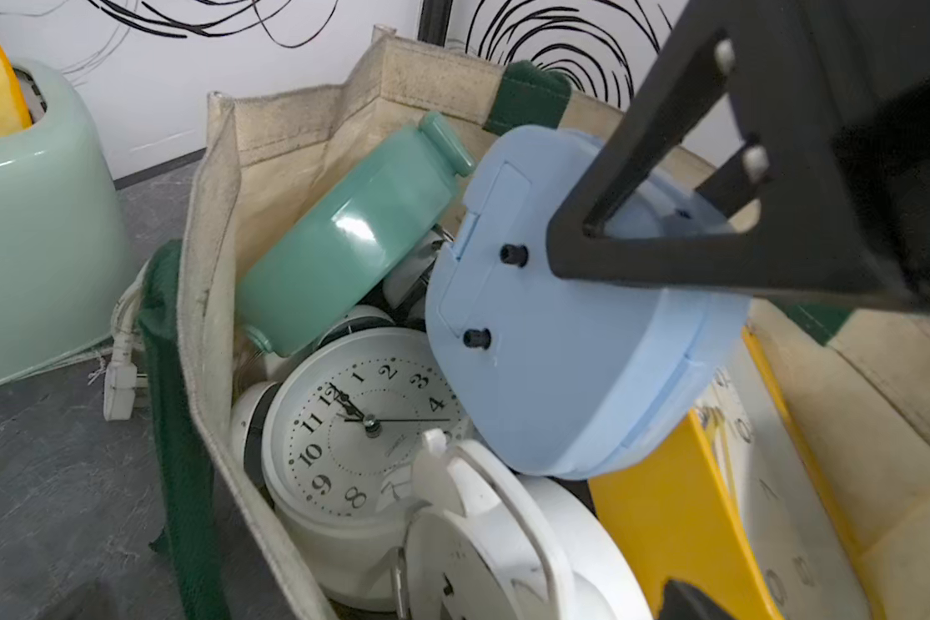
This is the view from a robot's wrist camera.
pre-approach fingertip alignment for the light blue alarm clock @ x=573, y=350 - Right by 5.2 cm; up by 0.2 cm
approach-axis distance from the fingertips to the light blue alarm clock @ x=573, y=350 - 6.9 cm
